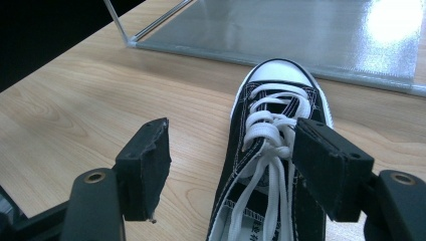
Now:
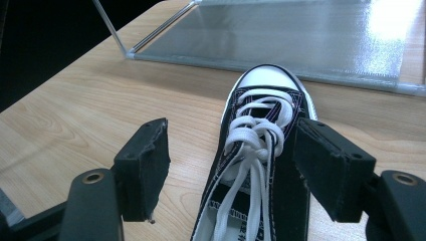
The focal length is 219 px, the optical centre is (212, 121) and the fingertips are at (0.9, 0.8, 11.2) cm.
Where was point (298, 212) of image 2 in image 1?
[317, 214]
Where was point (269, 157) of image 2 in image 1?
[291, 155]
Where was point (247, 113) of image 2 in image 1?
[263, 108]
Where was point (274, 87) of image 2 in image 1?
[289, 83]
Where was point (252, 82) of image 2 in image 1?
[265, 77]
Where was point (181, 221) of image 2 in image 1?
[187, 217]
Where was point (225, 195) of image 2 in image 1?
[241, 193]
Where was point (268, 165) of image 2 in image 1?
[291, 163]
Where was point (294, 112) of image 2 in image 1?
[311, 110]
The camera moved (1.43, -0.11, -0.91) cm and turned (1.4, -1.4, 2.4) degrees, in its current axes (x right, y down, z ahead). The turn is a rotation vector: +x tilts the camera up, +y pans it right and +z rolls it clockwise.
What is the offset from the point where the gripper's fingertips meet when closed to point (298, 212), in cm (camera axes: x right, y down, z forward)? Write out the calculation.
Match in image 1: (317, 214)
Lens distortion: small
Corrected for the turn = (317, 214) rotated by (-1.4, 1.4, -2.4) degrees = (329, 217)
Disparity in x = 329 - 298 = 31 px
Pixels from centre = 329 - 212 = 117 px
Depth = (focal length * move right - pixels from centre * move ahead) / disparity = (219 * 1.43 - 117 * (-0.91)) / 31 = (313.17 - (-106.47)) / 31 = 419.64 / 31 = 13.5 cm
Right of the camera = (x - centre x) * depth / focal length = (298 - 212) * 13.5 / 219 = 5.3 cm
Down from the camera = (y - centre y) * depth / focal length = (212 - 121) * 13.5 / 219 = 5.6 cm
From the fingertips = (right, down, depth) - fingertips = (5.3, 5.6, 13.5) - (0.9, 0.8, 11.2) = (4.4, 4.8, 2.3) cm
Would closing now pinch that exact spot? no
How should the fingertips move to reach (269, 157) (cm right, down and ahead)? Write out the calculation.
Match in image 1: (291, 155)
Lens distortion: small
Corrected for the turn = (291, 155) rotated by (-1.4, 1.4, -2.4) degrees = (299, 157)
Disparity in x = 299 - 269 = 30 px
Pixels from centre = 299 - 212 = 87 px
Depth = (focal length * move right - pixels from centre * move ahead) / disparity = (219 * 1.43 - 87 * (-0.91)) / 30 = (313.17 - (-79.17)) / 30 = 392.34 / 30 = 13.1 cm
Right of the camera = (x - centre x) * depth / focal length = (269 - 212) * 13.1 / 219 = 3.4 cm
Down from the camera = (y - centre y) * depth / focal length = (157 - 121) * 13.1 / 219 = 2.2 cm
From the fingertips = (right, down, depth) - fingertips = (3.4, 2.2, 13.1) - (0.9, 0.8, 11.2) = (2.5, 1.4, 1.9) cm
Would closing now pinch that exact spot? no
